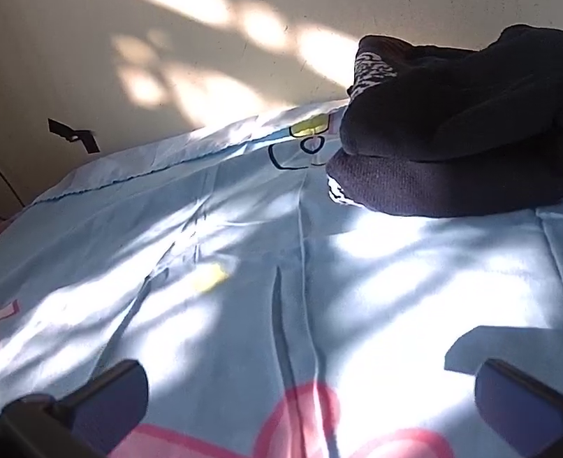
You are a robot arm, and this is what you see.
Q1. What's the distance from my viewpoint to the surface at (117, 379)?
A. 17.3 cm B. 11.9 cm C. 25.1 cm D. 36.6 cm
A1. B

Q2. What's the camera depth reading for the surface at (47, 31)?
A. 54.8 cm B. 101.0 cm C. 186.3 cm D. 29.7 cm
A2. A

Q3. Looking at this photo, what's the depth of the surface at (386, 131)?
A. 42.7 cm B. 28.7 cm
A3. B

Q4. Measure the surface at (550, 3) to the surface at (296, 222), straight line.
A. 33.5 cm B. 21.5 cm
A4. A

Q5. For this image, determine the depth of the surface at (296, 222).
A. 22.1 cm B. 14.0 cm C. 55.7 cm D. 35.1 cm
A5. D

